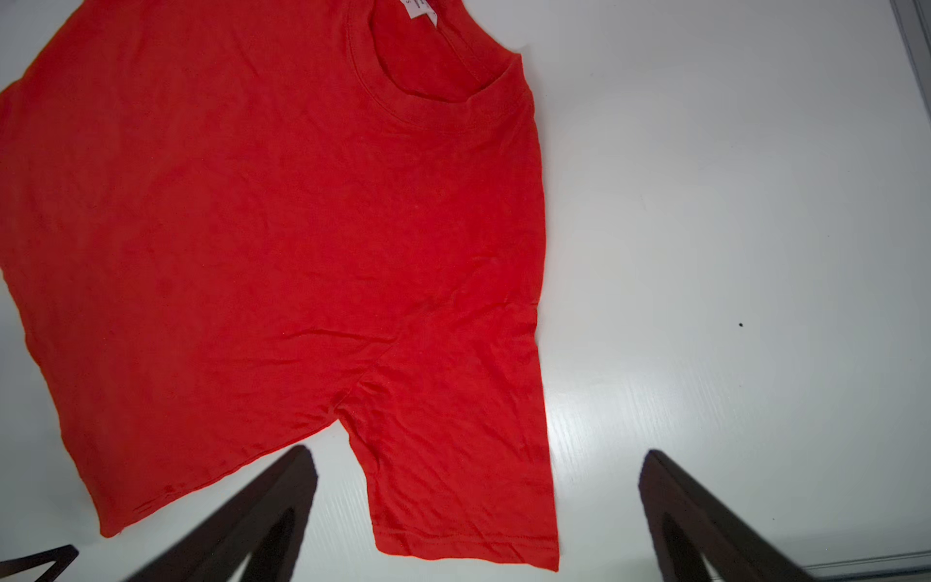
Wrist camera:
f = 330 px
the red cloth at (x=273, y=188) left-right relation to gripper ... left
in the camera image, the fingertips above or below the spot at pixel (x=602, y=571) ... above
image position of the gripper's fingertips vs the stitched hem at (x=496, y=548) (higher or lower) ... higher
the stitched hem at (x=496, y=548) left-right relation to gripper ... right
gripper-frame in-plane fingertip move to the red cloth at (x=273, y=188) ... left: 19cm / up: 3cm
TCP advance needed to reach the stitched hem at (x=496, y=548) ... 9cm
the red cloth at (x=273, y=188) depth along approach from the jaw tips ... 24cm
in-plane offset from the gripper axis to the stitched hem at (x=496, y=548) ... right: 2cm / down: 22cm
